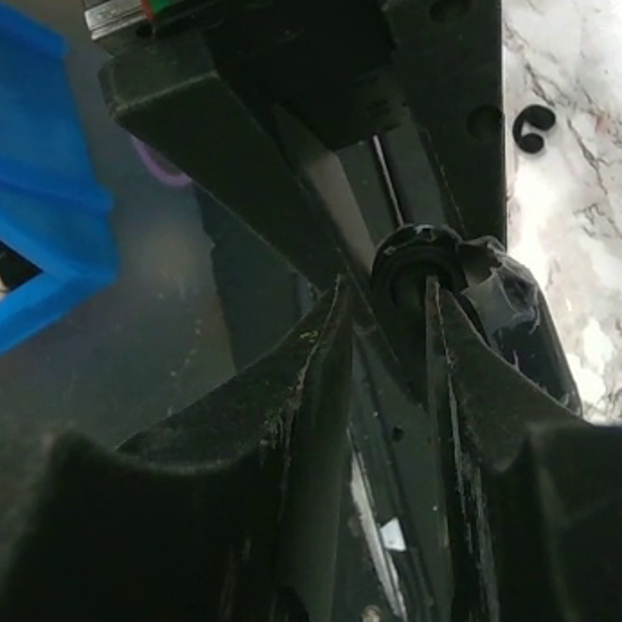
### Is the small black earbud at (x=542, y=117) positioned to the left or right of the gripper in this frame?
I'm going with right.

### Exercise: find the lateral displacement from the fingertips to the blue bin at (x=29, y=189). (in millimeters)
221 millimeters to the left or so.

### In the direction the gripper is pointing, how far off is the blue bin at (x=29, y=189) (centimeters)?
19.7 centimeters in the pointing direction.

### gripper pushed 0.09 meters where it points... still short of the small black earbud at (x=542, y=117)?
yes

